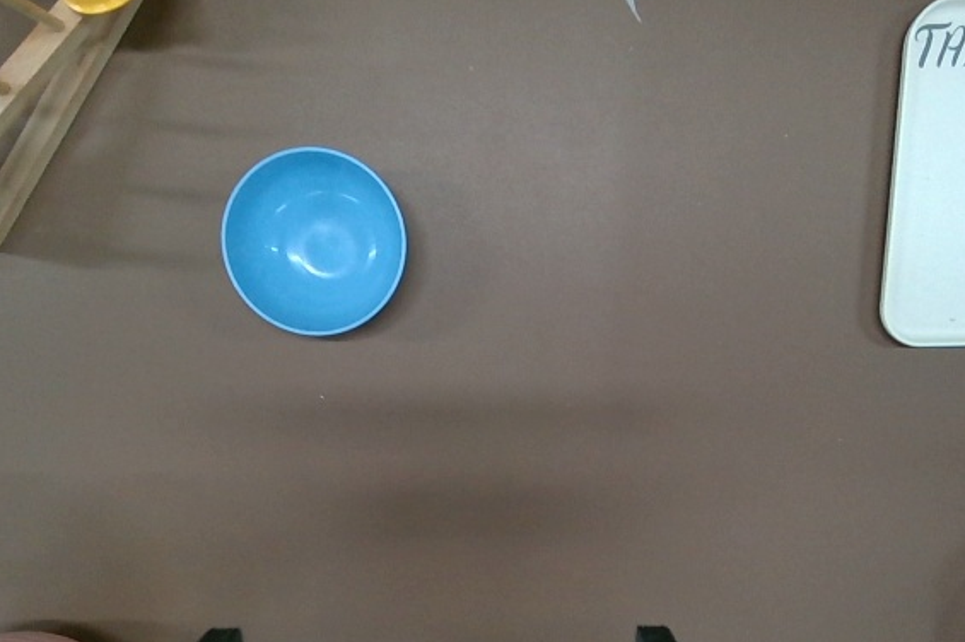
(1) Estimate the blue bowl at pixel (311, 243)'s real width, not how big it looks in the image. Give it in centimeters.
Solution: 13
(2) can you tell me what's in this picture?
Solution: an empty blue bowl sits on a brown surface, with part of a wooden rack at the top left and a pale tray with dark lettering at the right edge.
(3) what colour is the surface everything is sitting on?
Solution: greyish brown
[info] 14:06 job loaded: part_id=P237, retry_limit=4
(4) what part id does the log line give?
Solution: P237
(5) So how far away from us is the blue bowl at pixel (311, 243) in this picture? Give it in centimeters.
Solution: 52
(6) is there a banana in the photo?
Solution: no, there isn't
